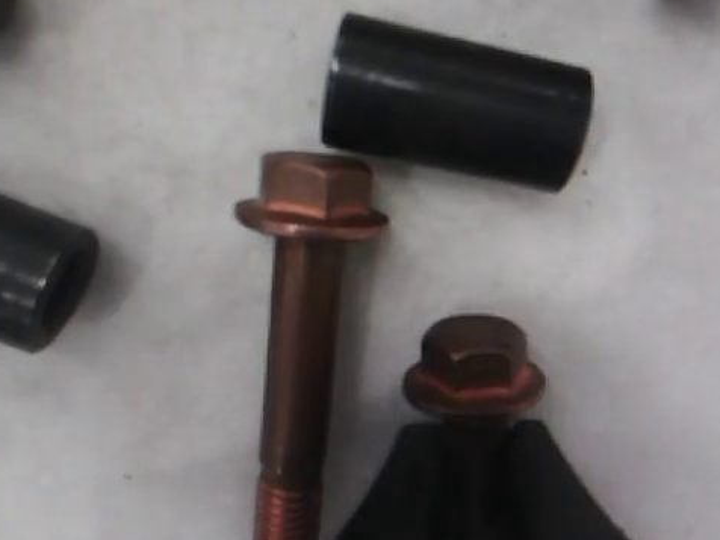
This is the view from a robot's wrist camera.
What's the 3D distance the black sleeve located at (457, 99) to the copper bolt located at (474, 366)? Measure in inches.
1.4 inches.
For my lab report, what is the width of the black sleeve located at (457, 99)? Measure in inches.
0.6 inches.
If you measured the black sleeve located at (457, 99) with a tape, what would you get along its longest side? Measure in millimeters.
33 millimeters.
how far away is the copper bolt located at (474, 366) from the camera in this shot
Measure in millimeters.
98 millimeters.
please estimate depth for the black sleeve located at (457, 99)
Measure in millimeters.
91 millimeters.
